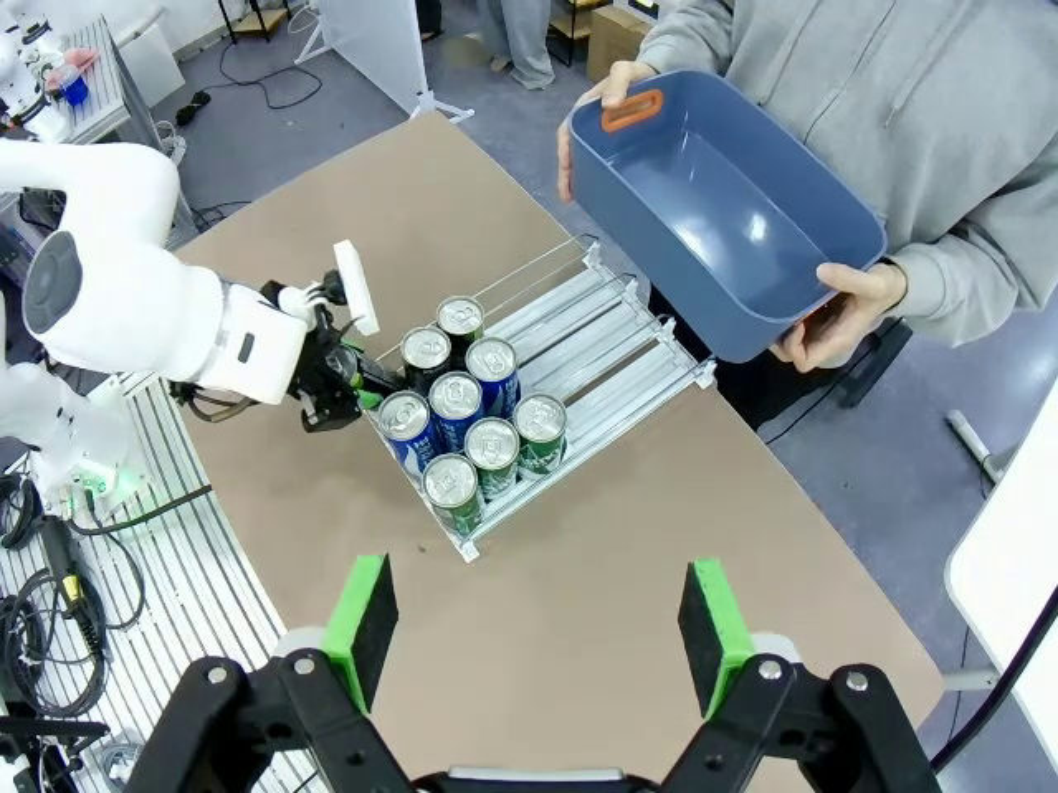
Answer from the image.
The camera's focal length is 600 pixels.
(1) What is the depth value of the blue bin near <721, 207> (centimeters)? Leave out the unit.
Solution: 58.0
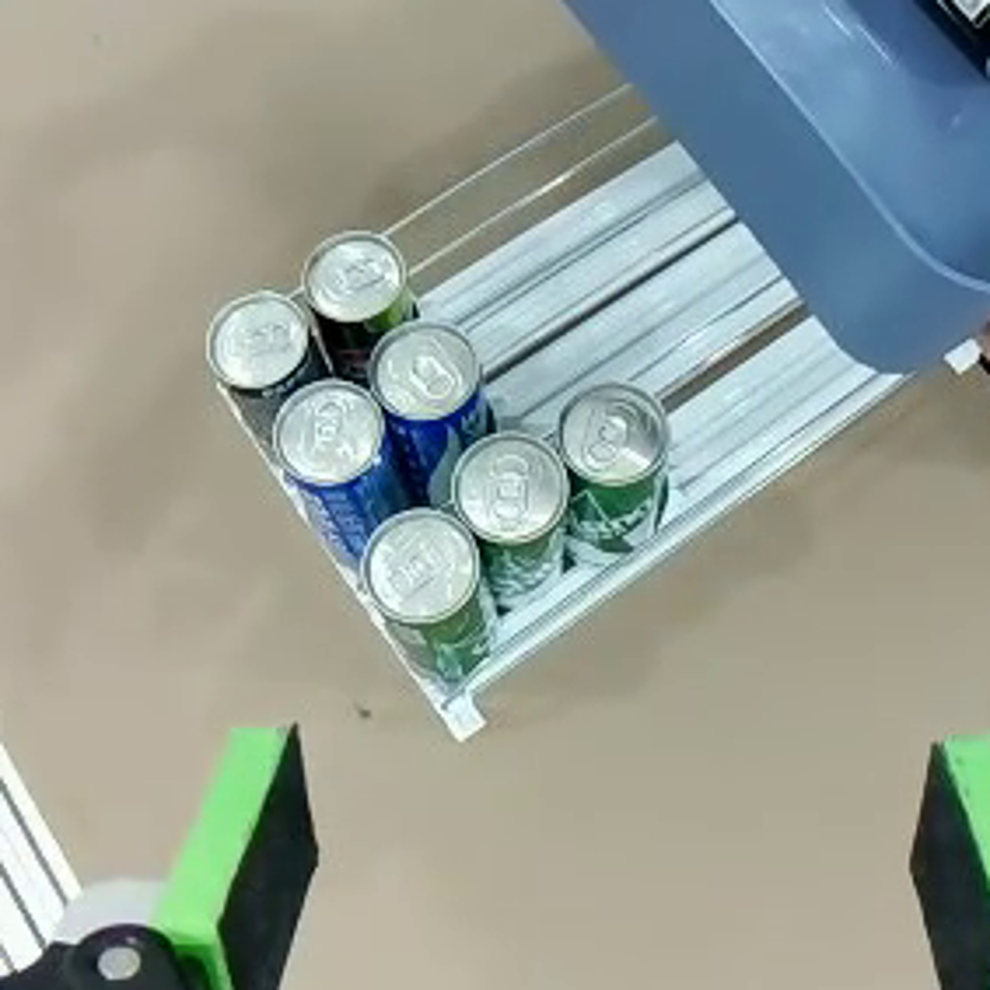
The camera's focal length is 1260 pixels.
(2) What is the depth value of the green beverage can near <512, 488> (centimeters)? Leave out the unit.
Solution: 55.5
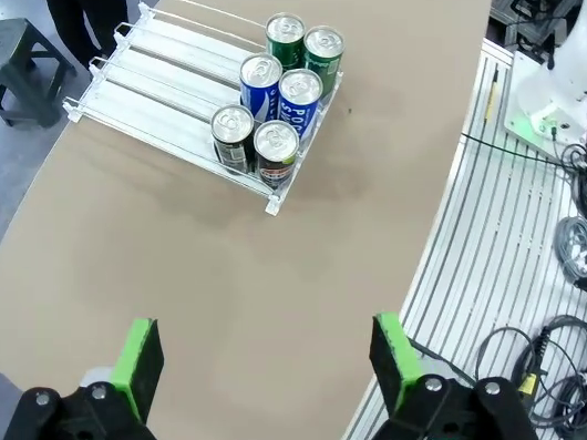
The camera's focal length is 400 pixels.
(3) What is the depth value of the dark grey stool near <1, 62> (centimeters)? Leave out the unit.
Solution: 119.9
